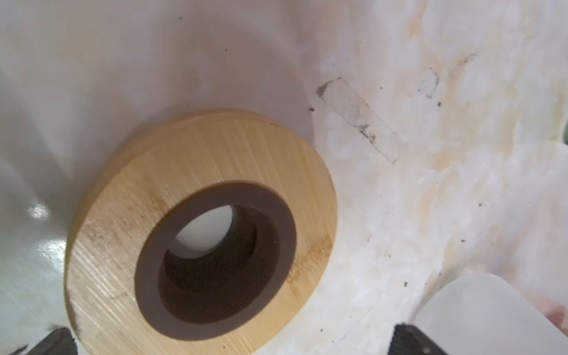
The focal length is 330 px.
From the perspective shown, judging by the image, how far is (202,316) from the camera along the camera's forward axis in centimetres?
12.4

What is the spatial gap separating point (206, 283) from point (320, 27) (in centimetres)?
10.6

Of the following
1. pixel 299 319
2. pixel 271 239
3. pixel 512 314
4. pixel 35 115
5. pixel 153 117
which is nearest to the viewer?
pixel 35 115

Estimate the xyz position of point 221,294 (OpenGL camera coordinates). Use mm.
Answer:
(-26, -43, -131)

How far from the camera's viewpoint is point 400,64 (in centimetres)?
16.4

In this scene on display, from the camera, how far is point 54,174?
9.8cm

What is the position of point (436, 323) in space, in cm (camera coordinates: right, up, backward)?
(10.3, -9.4, -25.7)

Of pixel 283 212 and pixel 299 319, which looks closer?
pixel 283 212

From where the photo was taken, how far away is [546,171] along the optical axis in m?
0.29

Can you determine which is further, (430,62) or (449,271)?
(449,271)

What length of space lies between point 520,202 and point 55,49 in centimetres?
32.1

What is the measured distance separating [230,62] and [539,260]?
362 mm

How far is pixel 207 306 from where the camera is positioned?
127mm

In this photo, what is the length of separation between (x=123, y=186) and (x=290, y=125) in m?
0.08

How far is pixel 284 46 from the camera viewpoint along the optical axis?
12.8cm

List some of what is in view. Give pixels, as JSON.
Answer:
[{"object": "wooden ring", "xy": [213, 155]}]

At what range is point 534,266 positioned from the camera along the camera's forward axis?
1.172 feet

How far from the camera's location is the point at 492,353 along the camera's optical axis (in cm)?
23.6
